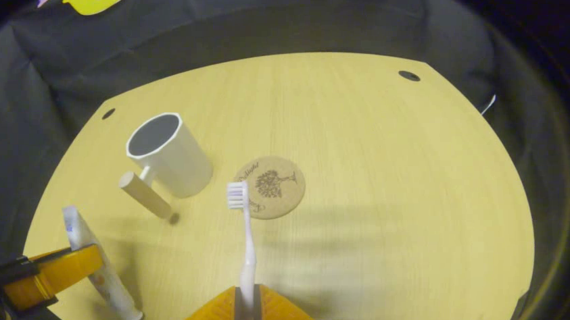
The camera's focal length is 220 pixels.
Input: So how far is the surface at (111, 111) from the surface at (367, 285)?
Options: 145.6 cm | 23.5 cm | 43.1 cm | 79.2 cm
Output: 79.2 cm
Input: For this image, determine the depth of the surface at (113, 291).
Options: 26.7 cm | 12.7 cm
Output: 12.7 cm
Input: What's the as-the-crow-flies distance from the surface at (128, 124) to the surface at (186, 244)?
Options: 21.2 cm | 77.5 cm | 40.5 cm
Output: 40.5 cm
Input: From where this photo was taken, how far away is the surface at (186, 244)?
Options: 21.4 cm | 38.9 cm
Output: 21.4 cm
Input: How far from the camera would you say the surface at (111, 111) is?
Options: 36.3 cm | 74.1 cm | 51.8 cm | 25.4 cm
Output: 51.8 cm
